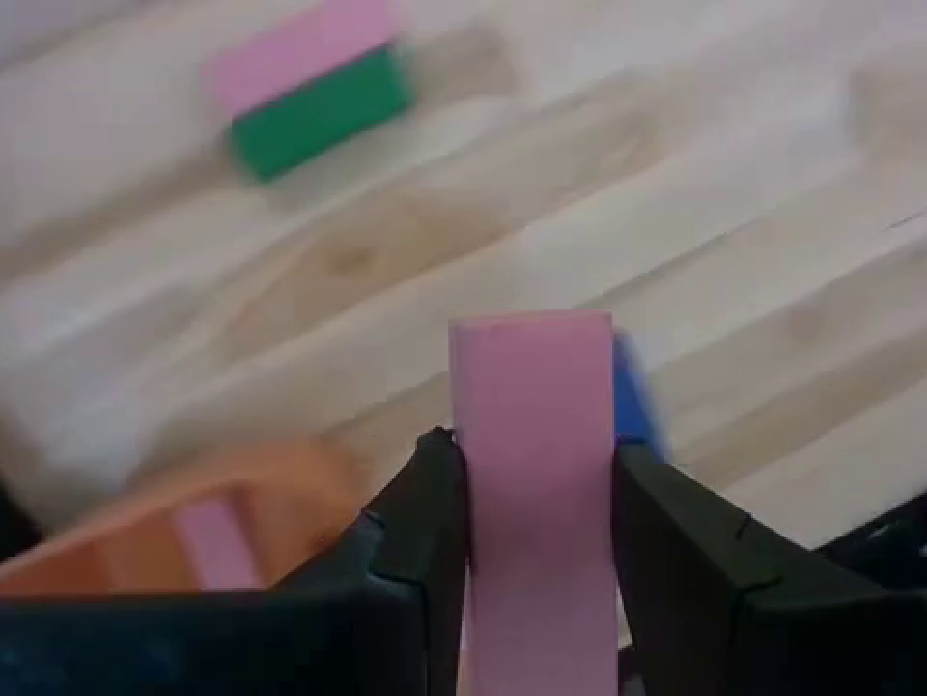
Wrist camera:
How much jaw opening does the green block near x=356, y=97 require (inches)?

1.0 in

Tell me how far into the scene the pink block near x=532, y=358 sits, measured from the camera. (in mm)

96 mm

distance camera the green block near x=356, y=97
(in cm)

24.4 cm

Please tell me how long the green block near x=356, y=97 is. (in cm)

7.2 cm

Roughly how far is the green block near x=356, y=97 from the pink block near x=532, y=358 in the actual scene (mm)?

188 mm

